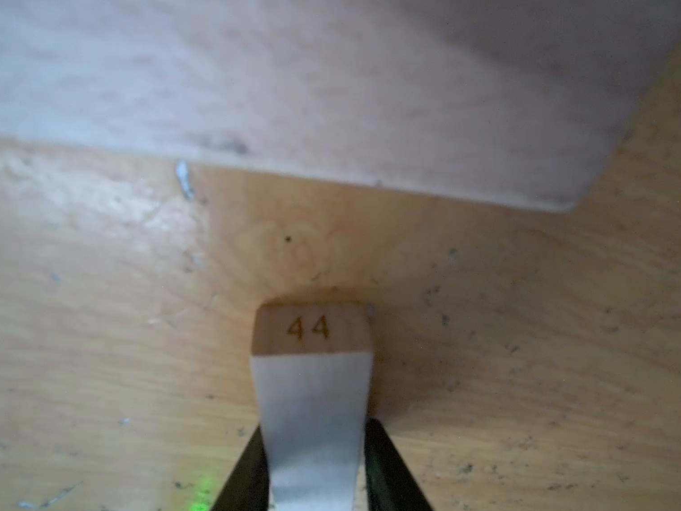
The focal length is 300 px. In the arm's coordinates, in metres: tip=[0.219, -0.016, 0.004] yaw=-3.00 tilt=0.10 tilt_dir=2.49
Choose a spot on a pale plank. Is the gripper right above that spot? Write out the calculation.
Pale plank: pixel (313, 328)
Spot straight below the gripper: (310, 438)
Offset right in the image: about -0.001 m
Offset up in the image: about 0.050 m
Image right, in the arm's axes = (cos(yaw), sin(yaw)) = (cos(-3.00), sin(-3.00)) = (-0.990, -0.141)
Image up, in the arm's axes = (-sin(yaw), cos(yaw)) = (0.141, -0.990)
Move = offset right * image right + offset up * image up = -0.001 * (-0.990, -0.141) + 0.050 * (0.141, -0.990) = (0.008, -0.049) m
Target = tip + move = (0.219, -0.016) + (0.008, -0.049) = (0.227, -0.065) m
Length of the move = sqrt(0.008^2 + (-0.049)^2) = 0.050 m
Lined up (within 0.02 m)? 0.050 >= 0.02, so no
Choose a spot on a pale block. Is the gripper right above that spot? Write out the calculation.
Pale block: pixel (312, 400)
Spot straight below the gripper: (310, 438)
Offset right in the image: about -0.001 m
Offset up in the image: about 0.035 m
Image right, in the arm's axes = (cos(yaw), sin(yaw)) = (cos(-3.00), sin(-3.00)) = (-0.990, -0.141)
Image up, in the arm's axes = (-sin(yaw), cos(yaw)) = (0.141, -0.990)
Move = offset right * image right + offset up * image up = -0.001 * (-0.990, -0.141) + 0.035 * (0.141, -0.990) = (0.006, -0.035) m
Target = tip + move = (0.219, -0.016) + (0.006, -0.035) = (0.225, -0.051) m
Length of the move = sqrt(0.006^2 + (-0.035)^2) = 0.036 m
Lined up (within 0.02 m)? 0.036 >= 0.02, so no
